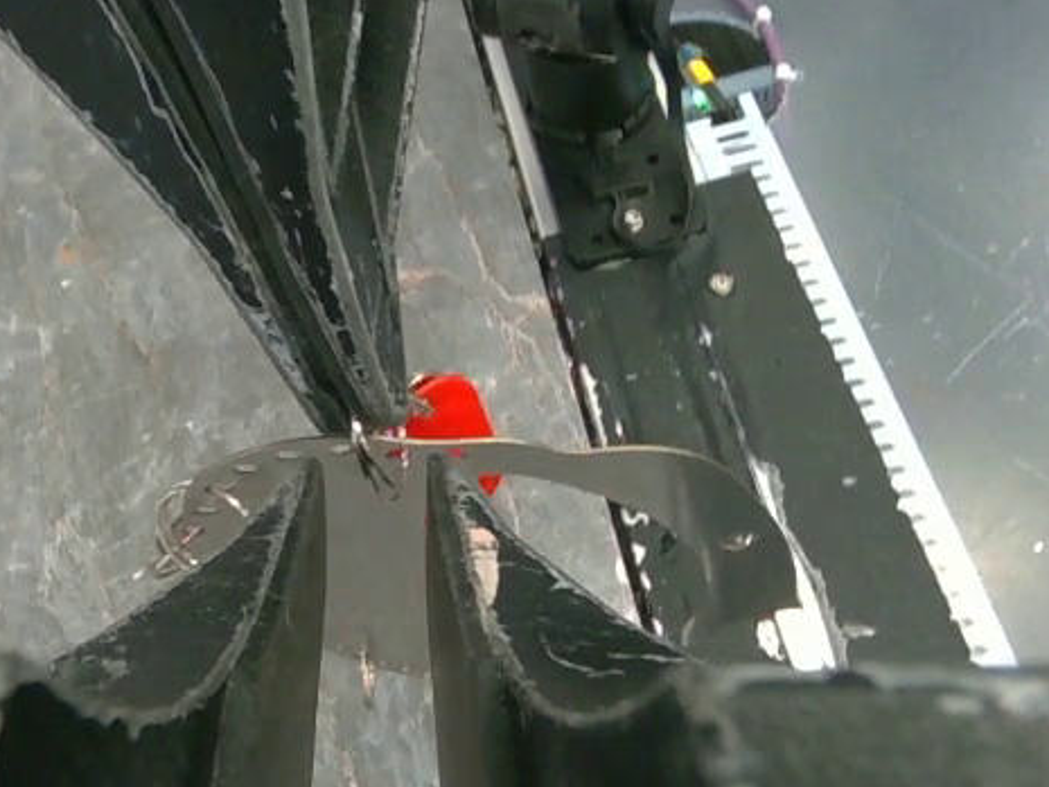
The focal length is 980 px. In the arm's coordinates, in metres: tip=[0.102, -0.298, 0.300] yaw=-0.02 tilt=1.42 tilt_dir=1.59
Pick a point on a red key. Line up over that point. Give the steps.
Red key: at (452, 420)
Going straight down, the gripper lands at: (570, 754)
Offset right in the image ≈ 0.009 m, after correcting for the viewing angle (in raw pixels, the point is left of the landing spot)
Offset up in the image ≈ 0.019 m
Image right, in the arm's axes = (cos(yaw), sin(yaw)) = (cos(-0.02), sin(-0.02)) = (1.000, -0.020)
Image up, in the arm's axes = (-sin(yaw), cos(yaw)) = (0.020, 1.000)
Move = offset right × image right + offset up × image up = 0.009 × (1.000, -0.020) + 0.019 × (0.020, 1.000) = (0.009, 0.019) m
Goal = tip + move = (0.102, -0.298) + (0.009, 0.019) = (0.111, -0.279) m
Distance to move = √(0.009² + 0.019²) = 0.021 m
Lined up before the move (within 0.02 m)? 0.021 ≥ 0.02, so no
